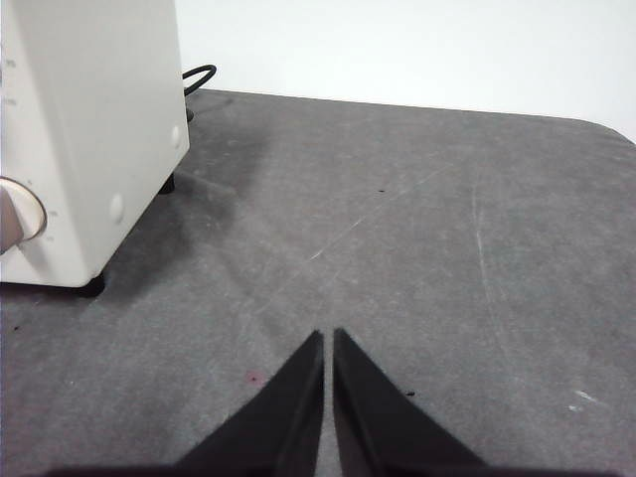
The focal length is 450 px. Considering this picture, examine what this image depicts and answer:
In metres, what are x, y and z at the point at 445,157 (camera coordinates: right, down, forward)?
(0.142, -0.095, 0.533)

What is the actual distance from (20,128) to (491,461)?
274 millimetres

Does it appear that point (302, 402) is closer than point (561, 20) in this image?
Yes

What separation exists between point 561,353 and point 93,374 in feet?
0.913

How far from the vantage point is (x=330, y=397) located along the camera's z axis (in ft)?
0.800

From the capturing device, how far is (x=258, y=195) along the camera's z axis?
0.422 meters

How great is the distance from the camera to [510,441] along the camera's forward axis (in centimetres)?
23.1

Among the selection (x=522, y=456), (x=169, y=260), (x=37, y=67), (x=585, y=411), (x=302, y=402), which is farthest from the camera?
(x=169, y=260)

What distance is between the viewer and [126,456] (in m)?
0.209

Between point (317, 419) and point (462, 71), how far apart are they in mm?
650

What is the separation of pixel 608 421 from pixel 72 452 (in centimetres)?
27.5

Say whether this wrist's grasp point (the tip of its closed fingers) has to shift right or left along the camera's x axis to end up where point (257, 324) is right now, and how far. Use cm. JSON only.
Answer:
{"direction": "left", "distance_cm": 4.4}

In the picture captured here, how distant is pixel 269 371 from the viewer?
0.255 metres

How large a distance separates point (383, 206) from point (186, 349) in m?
0.230

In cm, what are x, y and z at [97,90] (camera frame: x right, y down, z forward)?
(-12.5, -8.1, 24.8)

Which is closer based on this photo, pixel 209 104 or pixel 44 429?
pixel 44 429

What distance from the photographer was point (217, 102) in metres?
0.629

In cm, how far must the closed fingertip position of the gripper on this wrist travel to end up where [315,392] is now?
2.9

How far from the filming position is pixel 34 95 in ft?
0.655

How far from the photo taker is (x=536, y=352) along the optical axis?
28.4 centimetres

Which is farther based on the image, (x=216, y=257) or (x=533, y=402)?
(x=216, y=257)

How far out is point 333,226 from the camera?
1.272 feet

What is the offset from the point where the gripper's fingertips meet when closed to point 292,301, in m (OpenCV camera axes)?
(-0.024, 0.014, 0.182)

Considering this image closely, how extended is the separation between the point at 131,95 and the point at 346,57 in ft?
1.395

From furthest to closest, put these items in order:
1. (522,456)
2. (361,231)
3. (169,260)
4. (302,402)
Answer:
(361,231) > (169,260) > (522,456) > (302,402)

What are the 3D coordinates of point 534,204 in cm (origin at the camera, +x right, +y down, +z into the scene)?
(20.9, -3.3, 45.2)

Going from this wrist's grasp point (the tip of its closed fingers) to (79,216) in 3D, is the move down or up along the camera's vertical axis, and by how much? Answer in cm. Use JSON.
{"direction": "up", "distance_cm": 4.1}
